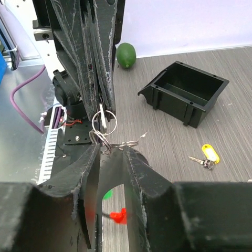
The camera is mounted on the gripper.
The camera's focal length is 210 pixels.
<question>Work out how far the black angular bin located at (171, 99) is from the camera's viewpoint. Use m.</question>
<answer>I'd say 0.479 m.</answer>
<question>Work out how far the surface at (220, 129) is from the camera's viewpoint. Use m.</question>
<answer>I'd say 0.496 m.</answer>
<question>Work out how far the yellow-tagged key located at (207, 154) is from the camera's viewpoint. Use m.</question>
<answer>I'd say 0.454 m.</answer>
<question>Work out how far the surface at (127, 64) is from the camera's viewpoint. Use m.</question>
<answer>I'd say 0.633 m.</answer>
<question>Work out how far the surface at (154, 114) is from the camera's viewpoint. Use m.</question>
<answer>I'd say 0.536 m.</answer>
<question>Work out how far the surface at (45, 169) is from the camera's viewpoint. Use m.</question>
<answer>I'd say 0.451 m.</answer>
